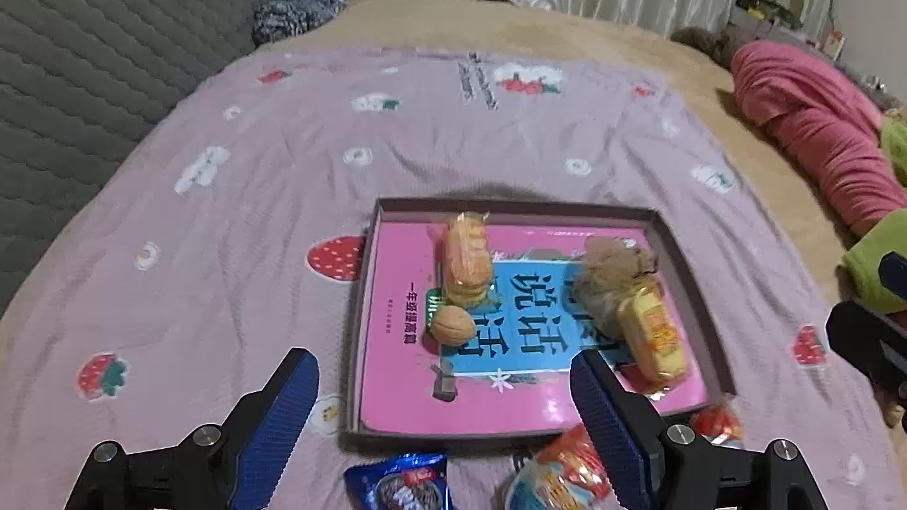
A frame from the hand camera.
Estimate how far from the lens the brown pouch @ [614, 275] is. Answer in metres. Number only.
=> 0.311
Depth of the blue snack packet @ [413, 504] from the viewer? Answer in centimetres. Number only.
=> 20.1
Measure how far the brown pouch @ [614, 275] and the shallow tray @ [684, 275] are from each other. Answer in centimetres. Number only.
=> 9.7
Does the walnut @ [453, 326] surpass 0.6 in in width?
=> Yes.
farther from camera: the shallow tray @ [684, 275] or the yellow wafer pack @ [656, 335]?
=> shallow tray
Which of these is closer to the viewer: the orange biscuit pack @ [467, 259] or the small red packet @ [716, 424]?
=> small red packet
